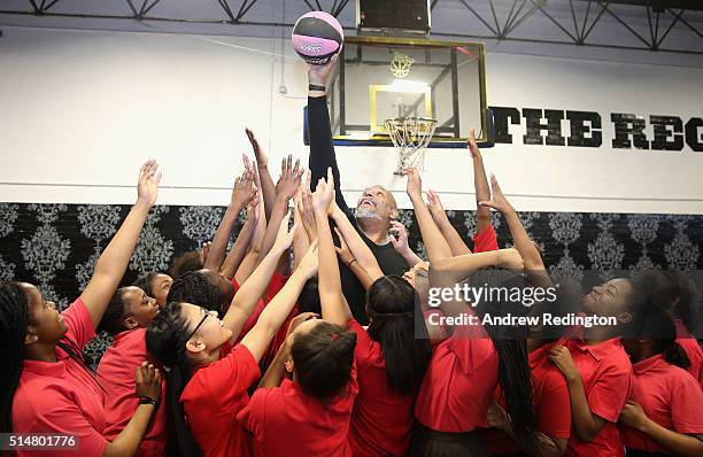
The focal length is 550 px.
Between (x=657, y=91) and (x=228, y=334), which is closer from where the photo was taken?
(x=228, y=334)

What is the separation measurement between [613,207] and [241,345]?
5304 millimetres

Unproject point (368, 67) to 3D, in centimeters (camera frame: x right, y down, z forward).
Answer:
(14, -138, 470)

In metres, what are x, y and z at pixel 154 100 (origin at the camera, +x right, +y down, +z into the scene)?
(-1.96, -1.28, 5.46)

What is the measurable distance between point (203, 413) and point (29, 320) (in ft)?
1.93

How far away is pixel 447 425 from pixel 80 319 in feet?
4.42

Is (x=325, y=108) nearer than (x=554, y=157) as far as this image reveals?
Yes

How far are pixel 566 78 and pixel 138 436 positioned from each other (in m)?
5.87

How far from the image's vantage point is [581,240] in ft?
19.2

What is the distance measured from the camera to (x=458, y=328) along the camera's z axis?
1.96m

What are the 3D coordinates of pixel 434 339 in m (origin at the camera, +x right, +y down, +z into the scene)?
(0.32, 0.42, 2.07)

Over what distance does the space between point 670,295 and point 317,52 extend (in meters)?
2.07

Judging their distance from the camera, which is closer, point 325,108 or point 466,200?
point 325,108

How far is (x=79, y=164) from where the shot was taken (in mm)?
5273

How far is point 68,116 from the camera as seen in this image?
533cm

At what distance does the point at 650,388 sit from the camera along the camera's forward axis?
2193 mm

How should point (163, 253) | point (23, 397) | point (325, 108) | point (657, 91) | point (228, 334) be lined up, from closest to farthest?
point (23, 397)
point (228, 334)
point (325, 108)
point (163, 253)
point (657, 91)

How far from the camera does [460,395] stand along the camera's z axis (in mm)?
1906

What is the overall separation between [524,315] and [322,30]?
1752 millimetres

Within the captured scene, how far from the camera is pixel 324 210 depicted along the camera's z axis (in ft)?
7.57

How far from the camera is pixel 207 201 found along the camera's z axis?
537 cm

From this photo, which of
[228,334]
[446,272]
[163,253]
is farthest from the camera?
[163,253]

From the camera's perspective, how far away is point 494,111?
19.5ft
